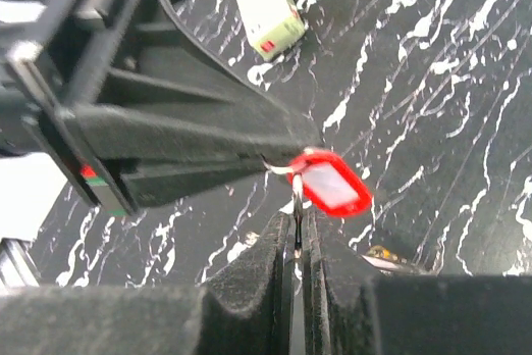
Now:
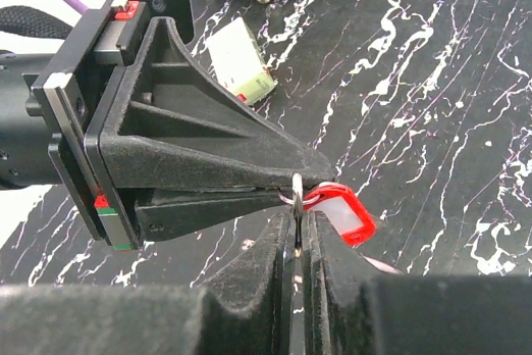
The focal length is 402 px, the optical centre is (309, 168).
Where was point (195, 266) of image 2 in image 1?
[227, 222]
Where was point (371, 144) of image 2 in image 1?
[408, 93]
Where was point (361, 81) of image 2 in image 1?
[399, 20]
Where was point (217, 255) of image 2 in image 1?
[249, 211]
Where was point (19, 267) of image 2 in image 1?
[72, 218]
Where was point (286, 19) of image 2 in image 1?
out of view
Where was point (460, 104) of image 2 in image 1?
[512, 44]
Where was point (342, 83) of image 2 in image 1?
[378, 24]
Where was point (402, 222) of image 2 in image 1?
[440, 180]
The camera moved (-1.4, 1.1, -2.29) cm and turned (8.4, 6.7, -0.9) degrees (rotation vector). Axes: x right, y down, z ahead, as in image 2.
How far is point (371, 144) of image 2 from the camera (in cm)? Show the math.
Match in image 1: (408, 93)
Lens distortion: small
Corrected for the turn = (408, 93) rotated by (-8.4, -6.7, 0.9) degrees = (359, 155)
Parallax in x = 359 - 371 = -12 px
Pixels from centre = 359 - 309 = 50 px
Depth = (focal length × move right - pixels from centre × move ahead) / parallax = (402 × (-1.4) - 50 × (-2.29)) / (-12) = (-562.8 - (-114.5)) / (-12) = -448.3 / (-12) = 37.4 cm
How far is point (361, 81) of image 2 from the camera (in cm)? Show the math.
Match in image 1: (399, 20)
Lens distortion: small
Corrected for the turn = (399, 20) rotated by (-8.4, -6.7, 0.9) degrees = (350, 87)
Parallax in x = 350 - 361 = -11 px
Pixels from centre = 350 - 309 = 41 px
Depth = (focal length × move right - pixels from centre × move ahead) / parallax = (402 × (-1.4) - 41 × (-2.29)) / (-11) = (-562.8 - (-93.89)) / (-11) = -468.91 / (-11) = 42.6 cm
